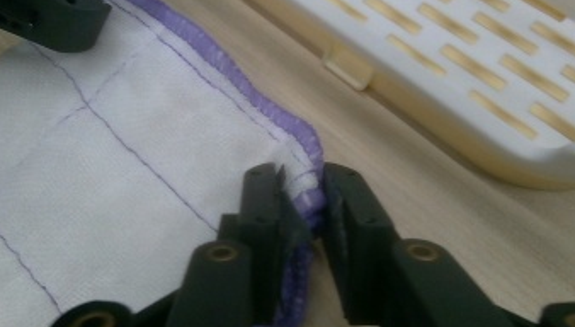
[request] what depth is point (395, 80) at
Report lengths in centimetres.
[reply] 12.2 cm
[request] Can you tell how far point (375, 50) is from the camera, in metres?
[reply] 0.123 m
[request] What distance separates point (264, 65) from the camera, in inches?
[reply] 5.4 in
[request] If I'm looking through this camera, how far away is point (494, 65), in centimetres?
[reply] 12.1 cm
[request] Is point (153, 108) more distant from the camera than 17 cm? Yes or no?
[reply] no
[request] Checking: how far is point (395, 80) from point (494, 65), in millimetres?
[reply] 31 mm
